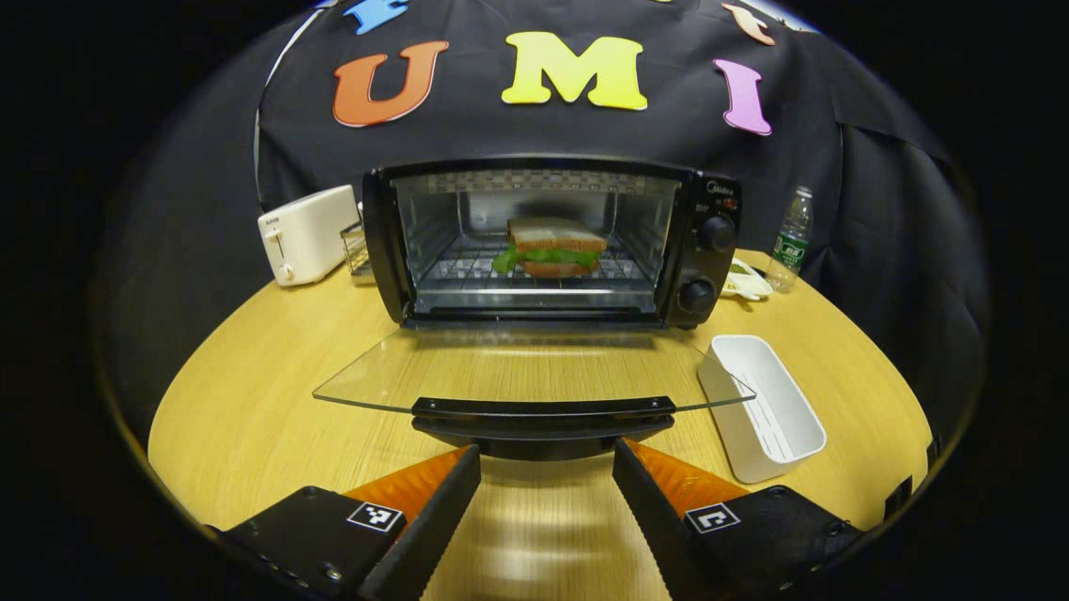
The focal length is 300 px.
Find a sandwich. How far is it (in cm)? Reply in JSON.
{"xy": [554, 248], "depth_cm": 31.6}
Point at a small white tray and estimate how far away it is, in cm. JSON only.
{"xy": [771, 431], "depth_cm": 19.5}
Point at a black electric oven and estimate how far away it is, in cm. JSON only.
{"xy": [441, 206], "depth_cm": 33.8}
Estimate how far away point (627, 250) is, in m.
0.365
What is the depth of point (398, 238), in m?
0.237
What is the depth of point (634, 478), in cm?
10.8
